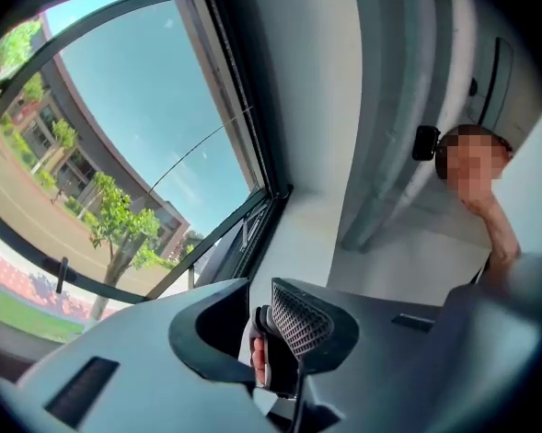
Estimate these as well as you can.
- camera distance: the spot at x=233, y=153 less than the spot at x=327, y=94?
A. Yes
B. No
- B
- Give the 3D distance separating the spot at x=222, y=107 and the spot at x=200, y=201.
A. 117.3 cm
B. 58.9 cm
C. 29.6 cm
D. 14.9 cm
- C
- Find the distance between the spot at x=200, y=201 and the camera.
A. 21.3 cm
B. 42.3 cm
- B
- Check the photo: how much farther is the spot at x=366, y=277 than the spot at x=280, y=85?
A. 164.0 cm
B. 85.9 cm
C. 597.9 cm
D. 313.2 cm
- B
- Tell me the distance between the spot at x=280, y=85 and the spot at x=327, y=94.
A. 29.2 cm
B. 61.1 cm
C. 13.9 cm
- C
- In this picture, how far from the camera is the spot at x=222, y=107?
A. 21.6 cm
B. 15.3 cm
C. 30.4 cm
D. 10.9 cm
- C
